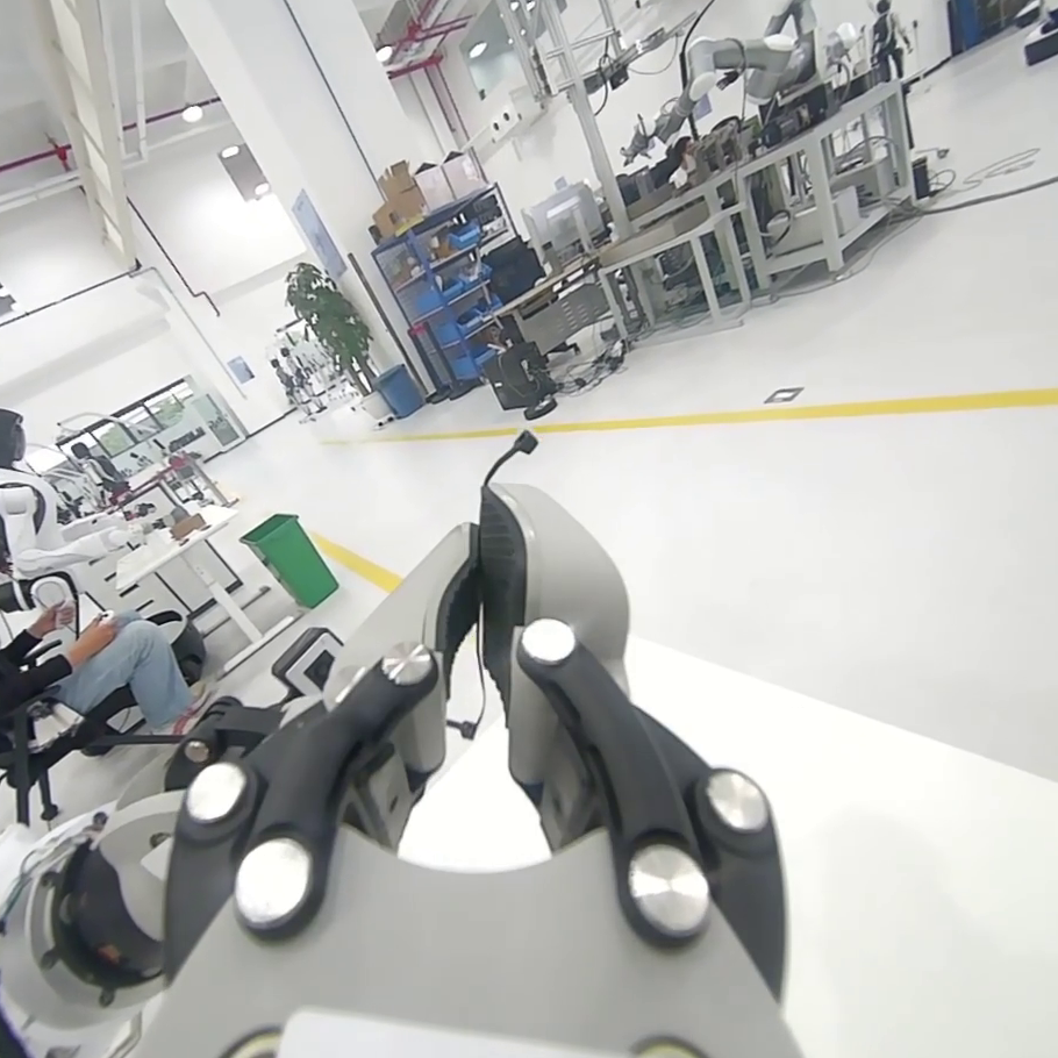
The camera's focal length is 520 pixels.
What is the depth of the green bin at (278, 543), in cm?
261.6
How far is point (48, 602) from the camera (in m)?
2.153
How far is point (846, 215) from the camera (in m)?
3.076
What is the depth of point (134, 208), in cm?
628.4
